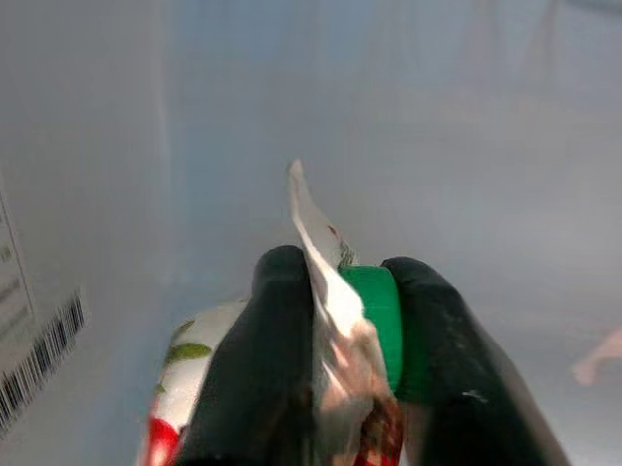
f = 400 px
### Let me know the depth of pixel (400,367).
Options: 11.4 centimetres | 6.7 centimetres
6.7 centimetres

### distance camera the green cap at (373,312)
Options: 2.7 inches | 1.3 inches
2.7 inches

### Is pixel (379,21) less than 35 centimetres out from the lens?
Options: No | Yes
Yes

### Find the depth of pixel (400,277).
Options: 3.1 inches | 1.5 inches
3.1 inches

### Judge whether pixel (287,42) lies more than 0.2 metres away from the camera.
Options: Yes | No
No

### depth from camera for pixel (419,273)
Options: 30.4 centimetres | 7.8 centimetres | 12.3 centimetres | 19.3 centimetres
7.8 centimetres

